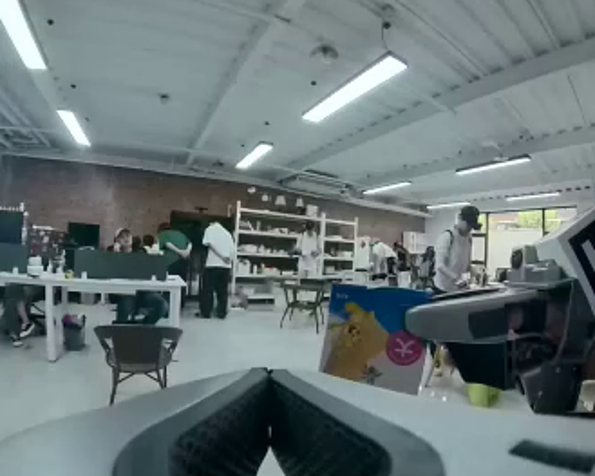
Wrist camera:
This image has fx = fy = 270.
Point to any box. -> column 377, row 337
